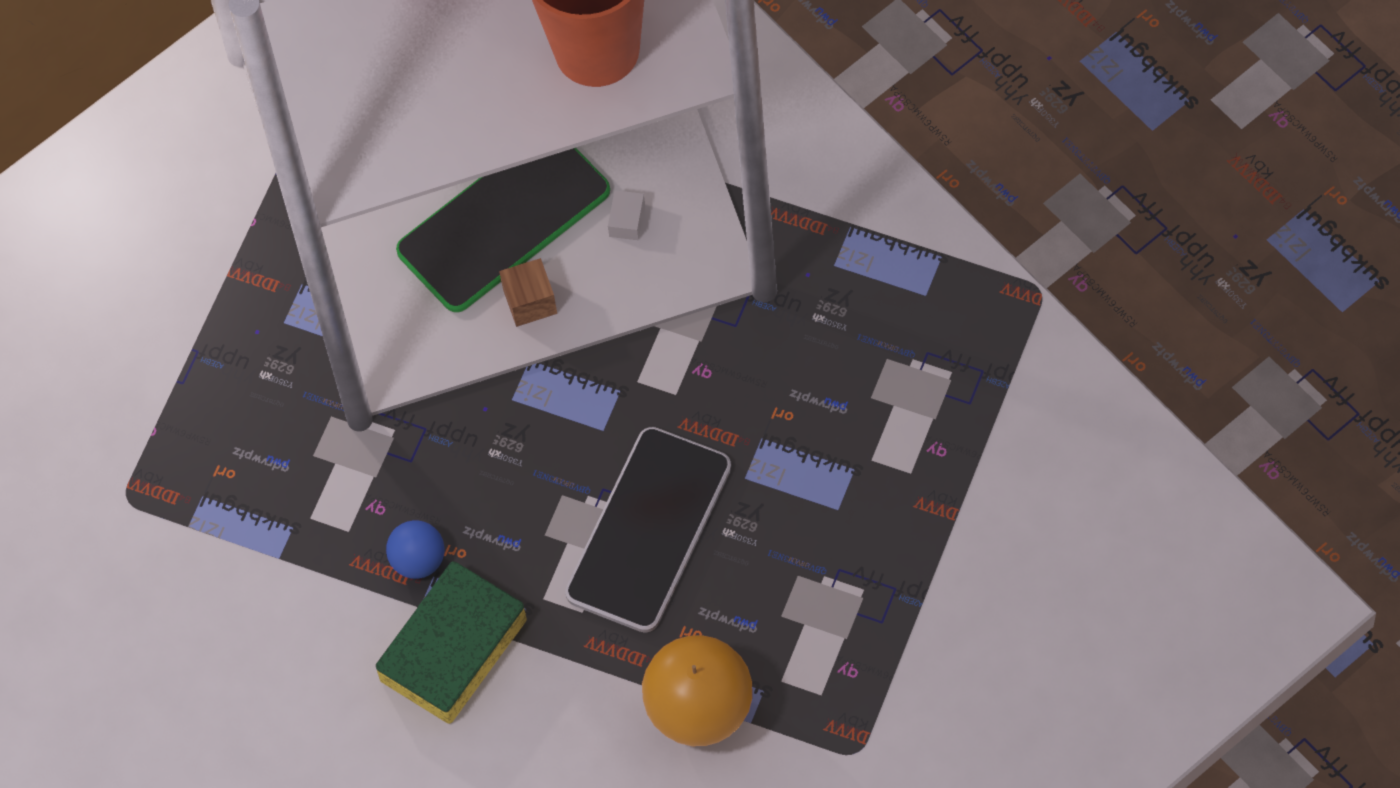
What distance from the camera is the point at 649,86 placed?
3064 mm

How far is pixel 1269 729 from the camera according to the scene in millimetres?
3861

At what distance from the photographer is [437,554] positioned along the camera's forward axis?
3.226 metres

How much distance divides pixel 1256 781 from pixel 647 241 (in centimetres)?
81.8

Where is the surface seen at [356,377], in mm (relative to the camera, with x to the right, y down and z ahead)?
(-235, -11, 3226)

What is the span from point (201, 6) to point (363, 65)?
59.1cm

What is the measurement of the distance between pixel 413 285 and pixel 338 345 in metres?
0.177

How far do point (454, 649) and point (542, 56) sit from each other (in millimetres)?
415

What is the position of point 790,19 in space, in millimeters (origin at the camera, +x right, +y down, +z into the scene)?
(80, -330, 4162)

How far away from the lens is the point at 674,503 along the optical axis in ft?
10.678

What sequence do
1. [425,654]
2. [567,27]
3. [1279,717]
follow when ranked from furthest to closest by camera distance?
1. [1279,717]
2. [425,654]
3. [567,27]

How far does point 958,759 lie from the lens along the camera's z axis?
124.99 inches

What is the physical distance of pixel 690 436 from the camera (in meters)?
3.284

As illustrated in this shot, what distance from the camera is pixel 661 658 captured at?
3152 millimetres

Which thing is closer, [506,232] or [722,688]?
[722,688]

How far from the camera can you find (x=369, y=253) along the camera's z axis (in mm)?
3351

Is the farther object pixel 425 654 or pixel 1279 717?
pixel 1279 717
